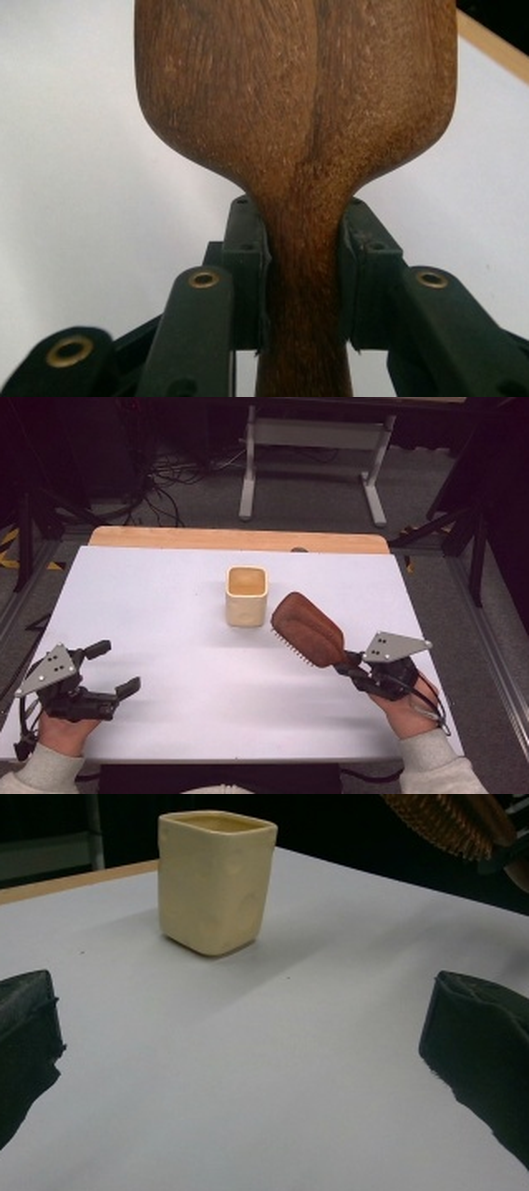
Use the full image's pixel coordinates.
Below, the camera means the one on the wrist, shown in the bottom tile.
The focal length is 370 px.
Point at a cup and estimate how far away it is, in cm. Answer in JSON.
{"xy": [216, 878], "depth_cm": 29.3}
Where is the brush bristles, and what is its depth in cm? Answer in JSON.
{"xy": [444, 820], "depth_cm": 27.5}
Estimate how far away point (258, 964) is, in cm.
34.1
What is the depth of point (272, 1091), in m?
0.220
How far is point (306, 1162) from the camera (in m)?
0.184
